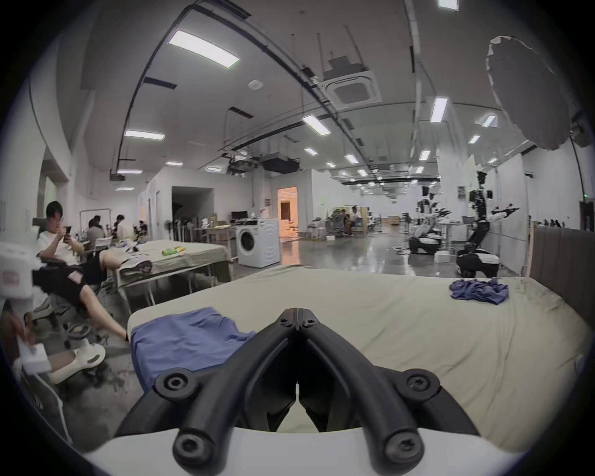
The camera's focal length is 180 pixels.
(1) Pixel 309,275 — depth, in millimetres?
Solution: 1098 millimetres
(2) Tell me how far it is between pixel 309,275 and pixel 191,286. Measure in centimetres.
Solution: 146.2 centimetres
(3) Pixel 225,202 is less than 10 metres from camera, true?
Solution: yep
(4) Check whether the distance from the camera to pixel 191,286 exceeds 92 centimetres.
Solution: yep
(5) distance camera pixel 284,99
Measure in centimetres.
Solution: 453.3 centimetres
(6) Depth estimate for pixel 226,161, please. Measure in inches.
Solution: 275.5 inches
